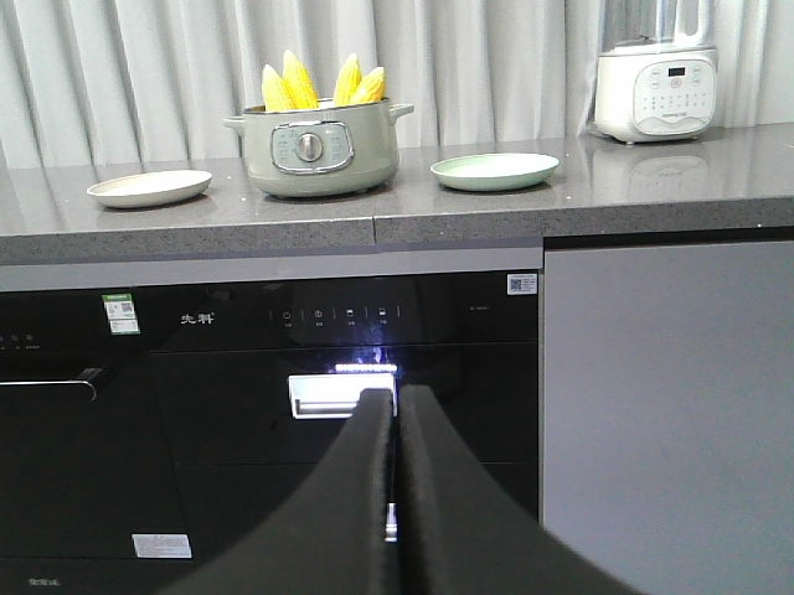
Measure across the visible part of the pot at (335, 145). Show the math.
Real span ≈ 23.8 cm
Endpoints: (243, 156), (395, 139)
Span in the image = sqrt((395 - 243)^2 + (156 - 139)^2) = 153 px
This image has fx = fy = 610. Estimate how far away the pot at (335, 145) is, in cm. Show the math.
Distance from the camera = focal length * real span / span in the image = 610 * 23.8 / 153 = 94.9 cm
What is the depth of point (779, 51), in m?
1.28
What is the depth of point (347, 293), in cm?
90.4
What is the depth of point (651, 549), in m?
0.99
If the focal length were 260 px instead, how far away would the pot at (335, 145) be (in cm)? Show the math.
Distance from the camera = focal length * real span / span in the image = 260 * 23.8 / 153 = 40.4 cm
